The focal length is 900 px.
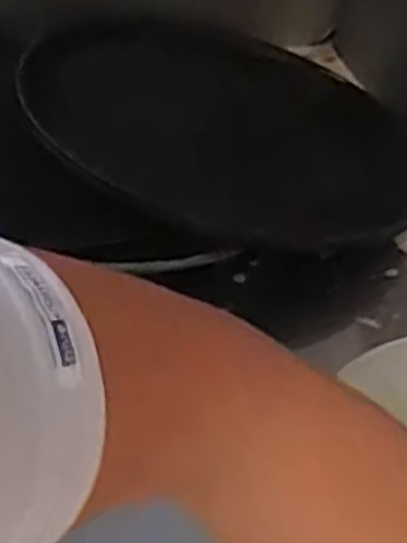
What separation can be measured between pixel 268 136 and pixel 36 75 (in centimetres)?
24.4

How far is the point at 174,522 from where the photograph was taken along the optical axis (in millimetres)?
569

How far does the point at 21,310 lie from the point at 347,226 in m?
0.52

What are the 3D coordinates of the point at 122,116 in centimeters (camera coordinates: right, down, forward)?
(-8.3, -15.8, 91.6)

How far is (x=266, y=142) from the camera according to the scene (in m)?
0.94

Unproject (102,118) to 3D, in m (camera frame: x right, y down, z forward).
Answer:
(-0.103, -0.156, 0.910)

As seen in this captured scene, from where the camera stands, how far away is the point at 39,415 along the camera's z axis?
0.733 ft

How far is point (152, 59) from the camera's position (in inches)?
34.90

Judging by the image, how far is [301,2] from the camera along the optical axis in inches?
38.85

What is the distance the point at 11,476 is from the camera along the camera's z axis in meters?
0.22

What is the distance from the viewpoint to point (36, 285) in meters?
0.24

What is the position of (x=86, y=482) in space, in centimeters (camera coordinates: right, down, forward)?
(-3.1, 5.6, 23.8)

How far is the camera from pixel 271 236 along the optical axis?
28.09 inches

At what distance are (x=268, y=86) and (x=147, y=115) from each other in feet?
0.42

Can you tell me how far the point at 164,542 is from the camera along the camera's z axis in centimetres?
56.3
